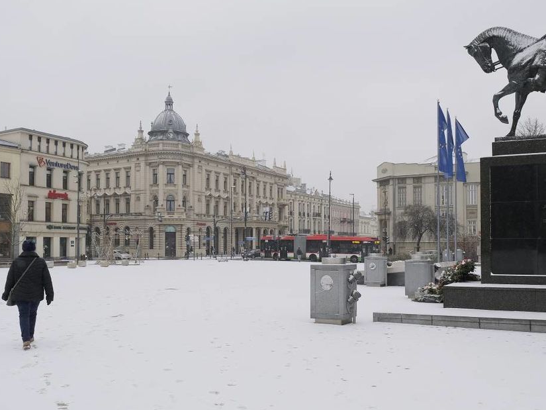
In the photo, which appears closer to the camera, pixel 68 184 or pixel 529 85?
pixel 529 85

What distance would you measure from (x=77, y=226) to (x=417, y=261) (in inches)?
1988

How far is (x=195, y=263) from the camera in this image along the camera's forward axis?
51385 millimetres

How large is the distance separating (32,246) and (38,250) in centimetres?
5457

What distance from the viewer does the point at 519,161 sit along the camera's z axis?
37.7 ft

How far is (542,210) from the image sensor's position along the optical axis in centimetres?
1114

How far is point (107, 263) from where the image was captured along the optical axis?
44.0m

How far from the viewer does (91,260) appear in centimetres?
6051

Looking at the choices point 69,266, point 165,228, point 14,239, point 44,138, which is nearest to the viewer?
point 69,266

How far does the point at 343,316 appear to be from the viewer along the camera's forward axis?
1039cm

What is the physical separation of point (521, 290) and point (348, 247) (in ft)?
161

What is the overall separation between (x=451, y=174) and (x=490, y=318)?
1675cm

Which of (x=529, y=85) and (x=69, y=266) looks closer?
(x=529, y=85)

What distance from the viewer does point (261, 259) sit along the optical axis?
62.0 meters

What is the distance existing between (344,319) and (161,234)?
71373 millimetres

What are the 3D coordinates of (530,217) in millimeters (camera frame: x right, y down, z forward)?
(5458, 259, 11232)

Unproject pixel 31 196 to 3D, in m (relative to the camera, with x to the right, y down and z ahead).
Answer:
(-24.76, -0.83, 59.28)

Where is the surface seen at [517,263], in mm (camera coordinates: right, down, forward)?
(5201, 1249, 11268)

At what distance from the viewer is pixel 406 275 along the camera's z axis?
1587 cm

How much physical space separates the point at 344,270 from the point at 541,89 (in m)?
6.31

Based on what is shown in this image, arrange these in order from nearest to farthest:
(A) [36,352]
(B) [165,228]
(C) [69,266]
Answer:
1. (A) [36,352]
2. (C) [69,266]
3. (B) [165,228]

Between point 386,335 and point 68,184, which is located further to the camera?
point 68,184

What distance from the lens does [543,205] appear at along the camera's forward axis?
1114 centimetres
